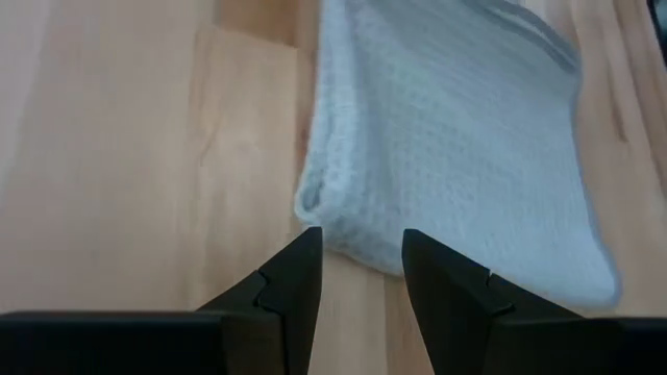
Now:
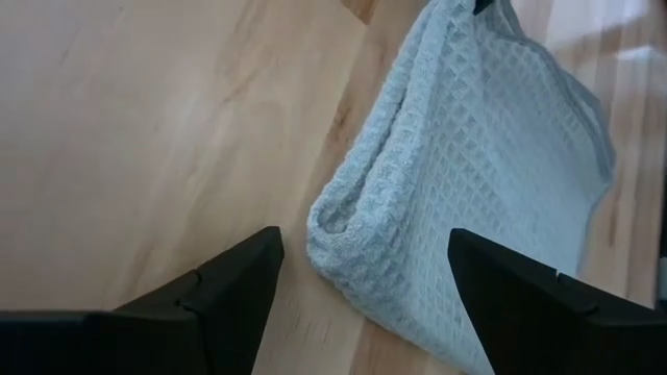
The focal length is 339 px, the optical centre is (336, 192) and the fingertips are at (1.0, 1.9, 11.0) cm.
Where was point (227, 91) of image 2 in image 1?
[201, 146]
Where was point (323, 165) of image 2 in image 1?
[298, 169]
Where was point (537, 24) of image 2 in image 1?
out of view
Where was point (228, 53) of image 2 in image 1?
[192, 117]
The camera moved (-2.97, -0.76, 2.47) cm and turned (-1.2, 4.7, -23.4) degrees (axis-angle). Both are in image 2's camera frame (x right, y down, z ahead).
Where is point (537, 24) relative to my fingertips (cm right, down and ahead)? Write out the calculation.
Match in image 1: out of view, so can't triangulate
Depth ≈ 22.2 cm
Right of the camera ≈ 13.4 cm
Down from the camera ≈ -11.2 cm
From the fingertips = (right, down, depth) - fingertips = (13.4, -11.2, 22.2) - (1.0, 1.9, 11.0) = (12.4, -13.1, 11.2) cm
Between the fingers? no
